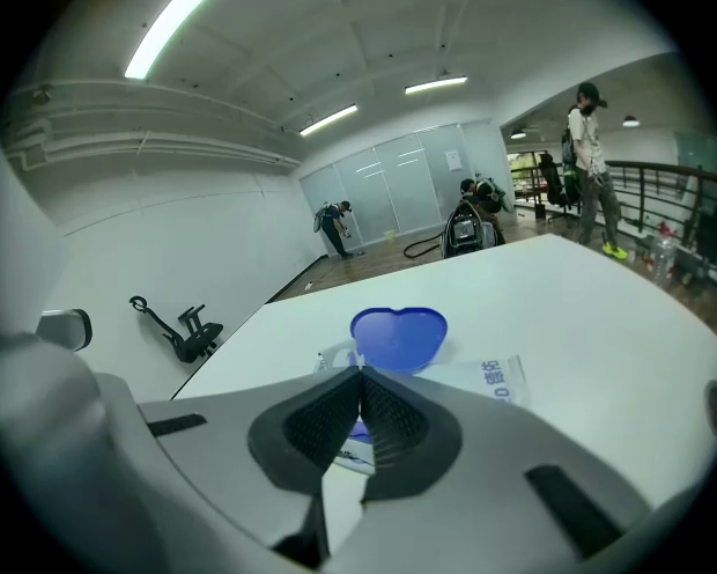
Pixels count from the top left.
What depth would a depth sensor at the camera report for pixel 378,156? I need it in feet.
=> 11.2
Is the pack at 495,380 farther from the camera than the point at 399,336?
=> no
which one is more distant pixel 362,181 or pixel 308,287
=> pixel 362,181
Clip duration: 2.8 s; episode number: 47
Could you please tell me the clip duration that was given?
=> The clip duration given is 2.8 s.
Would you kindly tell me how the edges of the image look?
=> Dark and curved, with fisheye distortion
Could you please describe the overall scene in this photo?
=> A gripper with black, textured fingertips reaches over a white table that holds a blue item and a white packet with printing on it. Behind the table is a large room with white walls and frosted panels, where several people wearing backpacks are standing or bending over. A railing runs along the right side.
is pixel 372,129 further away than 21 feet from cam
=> no
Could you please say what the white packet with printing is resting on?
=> The white table
